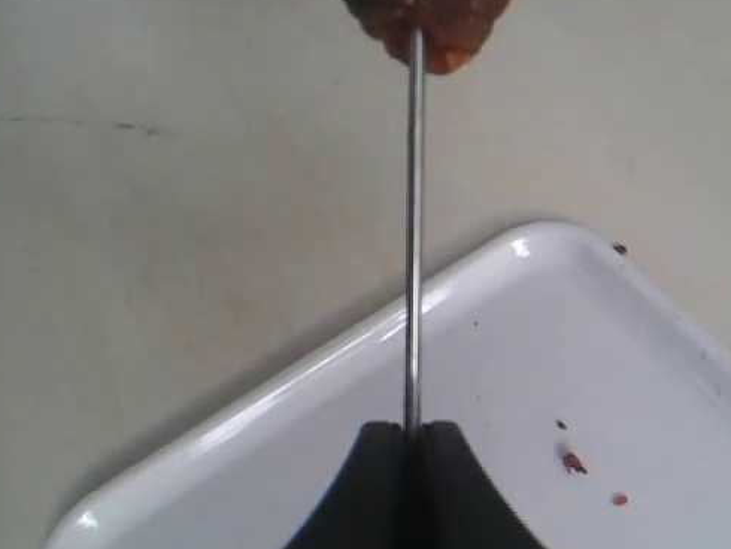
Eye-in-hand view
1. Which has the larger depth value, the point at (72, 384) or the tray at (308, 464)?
the point at (72, 384)
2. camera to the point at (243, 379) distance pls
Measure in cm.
~31.9 centimeters
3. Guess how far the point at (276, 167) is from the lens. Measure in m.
~0.401 meters
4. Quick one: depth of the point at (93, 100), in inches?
~20.2 inches
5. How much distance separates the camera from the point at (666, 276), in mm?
~277 millimeters
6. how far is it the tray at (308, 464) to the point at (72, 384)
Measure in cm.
~13.7 centimeters
